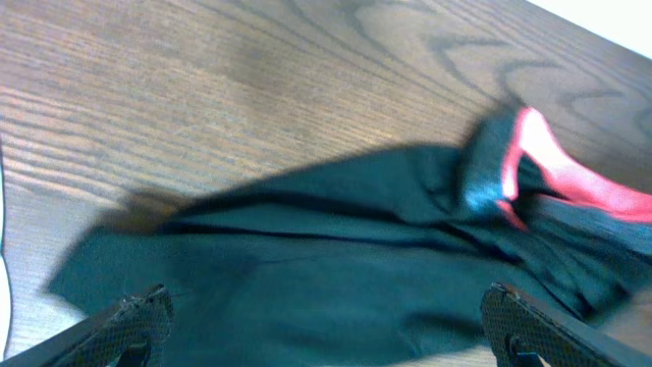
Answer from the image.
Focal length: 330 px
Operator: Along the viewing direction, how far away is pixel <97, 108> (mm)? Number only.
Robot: 288
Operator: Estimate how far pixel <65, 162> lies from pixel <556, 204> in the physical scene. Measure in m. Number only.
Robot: 0.504
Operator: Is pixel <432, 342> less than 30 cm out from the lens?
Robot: No
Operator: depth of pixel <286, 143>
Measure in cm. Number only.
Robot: 33.2
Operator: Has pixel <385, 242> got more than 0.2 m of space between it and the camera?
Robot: Yes
